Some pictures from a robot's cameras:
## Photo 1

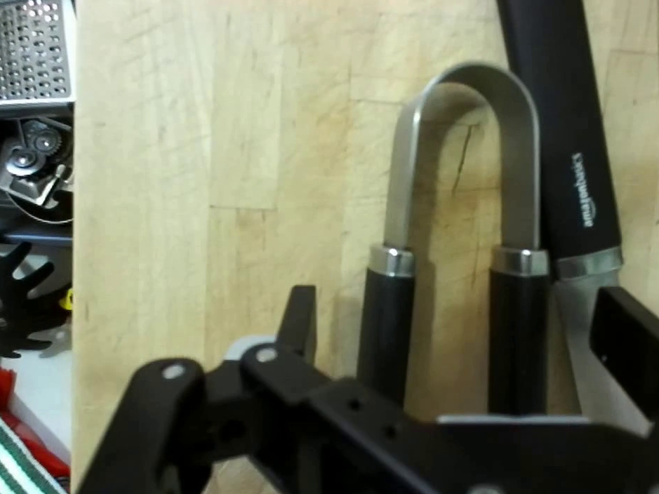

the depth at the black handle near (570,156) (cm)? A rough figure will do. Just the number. 17
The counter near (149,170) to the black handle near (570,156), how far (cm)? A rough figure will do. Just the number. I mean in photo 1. 14
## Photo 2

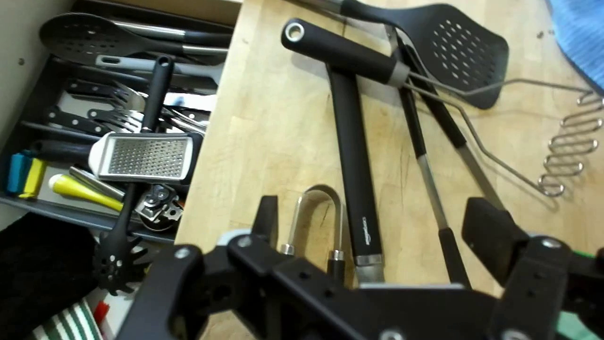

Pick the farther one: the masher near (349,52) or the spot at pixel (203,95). spot at pixel (203,95)
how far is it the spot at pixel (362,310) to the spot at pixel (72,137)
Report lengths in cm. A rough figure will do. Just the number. 54
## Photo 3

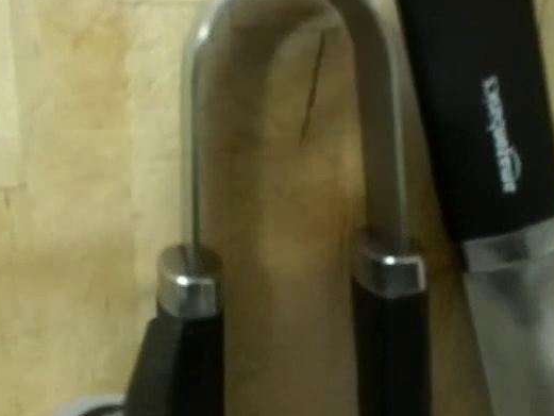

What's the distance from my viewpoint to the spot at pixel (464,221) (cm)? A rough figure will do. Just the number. 18
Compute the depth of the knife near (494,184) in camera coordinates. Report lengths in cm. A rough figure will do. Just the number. 17
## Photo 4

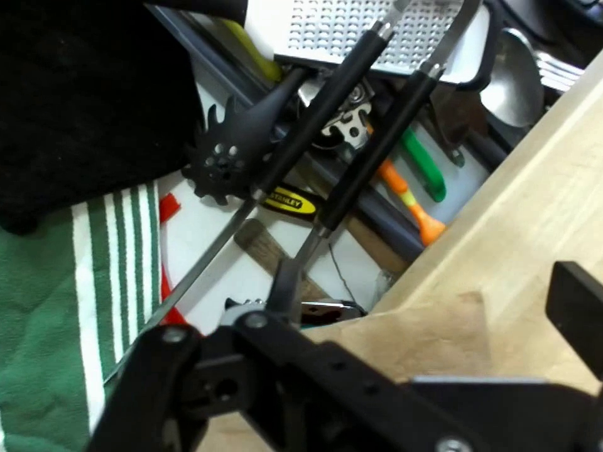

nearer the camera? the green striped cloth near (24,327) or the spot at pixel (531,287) spot at pixel (531,287)
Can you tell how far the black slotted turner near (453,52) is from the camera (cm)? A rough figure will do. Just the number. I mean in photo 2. 37
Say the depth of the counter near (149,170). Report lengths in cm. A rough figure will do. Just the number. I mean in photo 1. 18
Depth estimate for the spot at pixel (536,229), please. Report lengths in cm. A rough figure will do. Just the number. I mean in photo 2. 34
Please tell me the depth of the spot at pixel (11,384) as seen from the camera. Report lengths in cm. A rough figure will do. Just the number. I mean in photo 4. 34
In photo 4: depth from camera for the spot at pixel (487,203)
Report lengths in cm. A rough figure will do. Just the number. 23
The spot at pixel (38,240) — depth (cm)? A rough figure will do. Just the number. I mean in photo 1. 32
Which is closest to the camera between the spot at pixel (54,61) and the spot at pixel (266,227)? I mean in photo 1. spot at pixel (266,227)
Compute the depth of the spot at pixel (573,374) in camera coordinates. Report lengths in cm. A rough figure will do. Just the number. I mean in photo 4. 25
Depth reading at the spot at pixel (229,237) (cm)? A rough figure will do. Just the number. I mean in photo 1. 18
